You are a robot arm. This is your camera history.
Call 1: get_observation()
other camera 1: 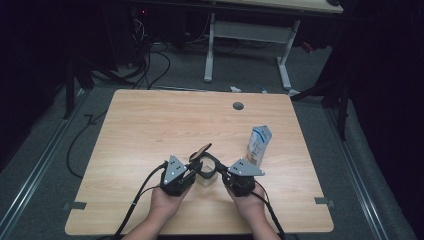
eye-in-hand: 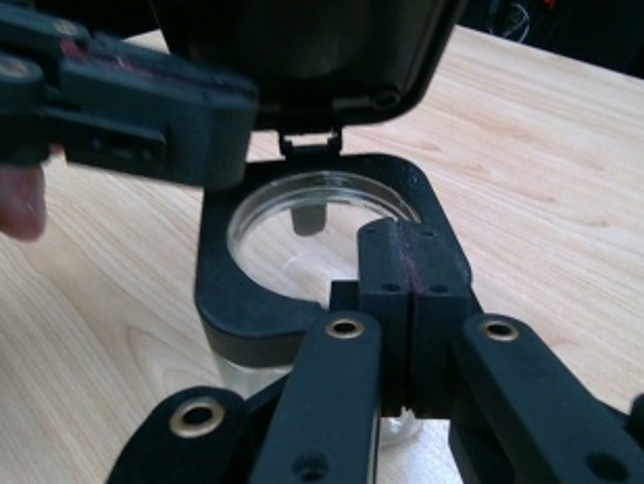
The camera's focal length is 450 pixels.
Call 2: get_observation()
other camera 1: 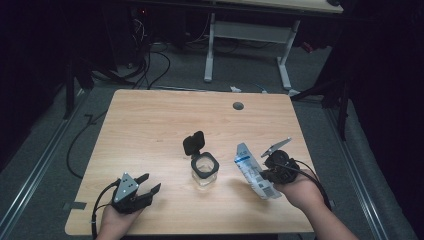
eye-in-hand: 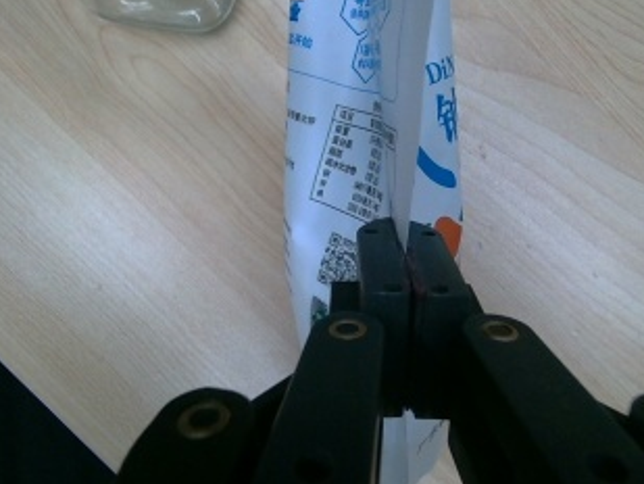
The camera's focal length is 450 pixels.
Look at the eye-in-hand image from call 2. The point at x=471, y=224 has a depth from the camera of 204 mm.
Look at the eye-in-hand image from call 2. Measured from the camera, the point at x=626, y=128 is 204 mm away.
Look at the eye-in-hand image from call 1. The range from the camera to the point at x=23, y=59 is 110 mm.
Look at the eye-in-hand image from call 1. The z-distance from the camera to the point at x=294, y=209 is 163 mm.
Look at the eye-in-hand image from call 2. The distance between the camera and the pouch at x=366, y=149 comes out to 139 mm.
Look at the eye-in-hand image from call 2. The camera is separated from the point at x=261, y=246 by 208 mm.
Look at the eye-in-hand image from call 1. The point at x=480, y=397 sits 64 mm from the camera.
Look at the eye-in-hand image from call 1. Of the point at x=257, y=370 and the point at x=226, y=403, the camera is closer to the point at x=226, y=403.
